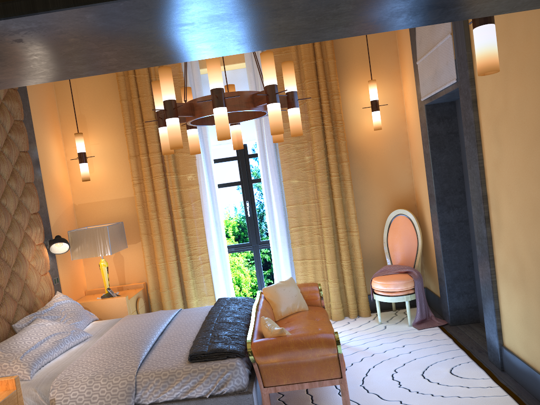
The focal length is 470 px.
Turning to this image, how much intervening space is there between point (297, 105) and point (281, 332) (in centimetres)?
160

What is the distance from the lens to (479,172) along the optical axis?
11.2 ft

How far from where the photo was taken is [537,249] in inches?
111

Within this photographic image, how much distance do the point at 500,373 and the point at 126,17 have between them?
11.6 ft

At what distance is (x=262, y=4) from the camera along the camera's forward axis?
3.98 feet

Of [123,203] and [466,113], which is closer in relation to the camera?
[466,113]

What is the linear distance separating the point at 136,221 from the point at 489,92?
3.88 m

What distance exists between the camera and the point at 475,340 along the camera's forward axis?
4.14 metres

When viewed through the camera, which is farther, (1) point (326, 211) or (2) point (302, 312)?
(1) point (326, 211)

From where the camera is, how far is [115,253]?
5.44m

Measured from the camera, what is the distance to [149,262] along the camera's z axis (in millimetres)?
5248

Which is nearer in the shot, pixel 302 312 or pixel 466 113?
pixel 466 113

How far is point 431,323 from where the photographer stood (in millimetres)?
4679

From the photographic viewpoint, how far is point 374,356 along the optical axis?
4081 mm

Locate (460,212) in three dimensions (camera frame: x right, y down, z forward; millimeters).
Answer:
(1829, 4, 4497)

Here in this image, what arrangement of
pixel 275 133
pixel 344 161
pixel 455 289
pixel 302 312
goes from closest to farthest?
pixel 275 133 < pixel 302 312 < pixel 455 289 < pixel 344 161

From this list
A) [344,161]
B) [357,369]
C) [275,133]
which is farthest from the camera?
[344,161]

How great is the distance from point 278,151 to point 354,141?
0.87 metres

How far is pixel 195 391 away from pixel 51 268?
2.44m

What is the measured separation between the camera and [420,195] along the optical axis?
513 centimetres

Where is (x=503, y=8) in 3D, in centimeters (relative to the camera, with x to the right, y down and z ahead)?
(77, -67, 154)

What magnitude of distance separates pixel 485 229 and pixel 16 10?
10.7ft

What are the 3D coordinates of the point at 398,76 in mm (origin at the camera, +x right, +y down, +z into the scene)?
(1437, -1511, 5211)
